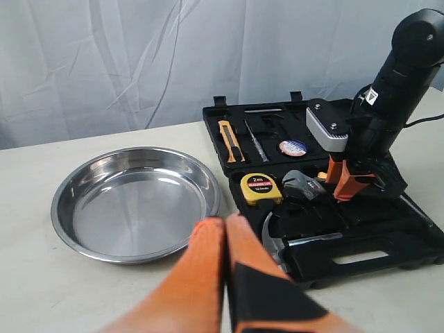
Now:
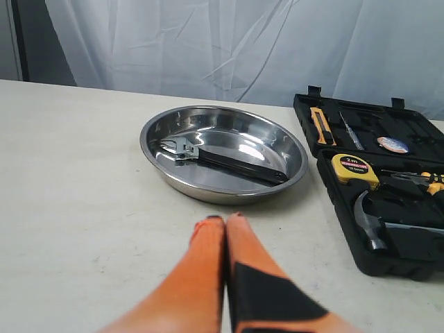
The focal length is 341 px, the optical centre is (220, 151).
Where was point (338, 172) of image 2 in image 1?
[247, 196]
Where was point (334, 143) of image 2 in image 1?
[242, 159]
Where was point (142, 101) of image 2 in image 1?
[48, 154]
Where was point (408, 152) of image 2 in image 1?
[306, 153]
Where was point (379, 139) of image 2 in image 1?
[281, 145]
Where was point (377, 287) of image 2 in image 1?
hidden
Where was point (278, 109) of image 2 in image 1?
[190, 126]
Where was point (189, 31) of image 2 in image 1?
[81, 66]
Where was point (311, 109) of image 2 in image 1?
[219, 123]
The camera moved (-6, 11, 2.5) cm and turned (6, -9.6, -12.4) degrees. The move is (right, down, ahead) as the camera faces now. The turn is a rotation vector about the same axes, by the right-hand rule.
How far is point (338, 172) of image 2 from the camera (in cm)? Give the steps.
Same point in image 1: (247, 196)
Lens distortion: small
Corrected for the turn = (247, 196) rotated by (-6, 9.6, 12.4) degrees = (292, 246)
Shift in y = 246 − 172 = 74 px
Pixels from centre = 246 − 151 = 95 px
Depth = (focal length × move down − pixels from centre × move ahead) ÷ shift = (341 × 11 − 95 × 2.5) ÷ 74 = (3751 − 237.5) ÷ 74 = 3513.5 ÷ 74 = 47.5 cm
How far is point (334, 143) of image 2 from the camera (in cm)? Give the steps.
Same point in image 1: (242, 159)
Lens distortion: small
Corrected for the turn = (242, 159) rotated by (-6, 9.6, 12.4) degrees = (294, 206)
Shift in y = 206 − 143 = 63 px
Pixels from centre = 206 − 151 = 55 px
Depth = (focal length × move down − pixels from centre × move ahead) ÷ shift = (341 × 11 − 55 × 2.5) ÷ 63 = (3751 − 137.5) ÷ 63 = 3613.5 ÷ 63 = 57.4 cm
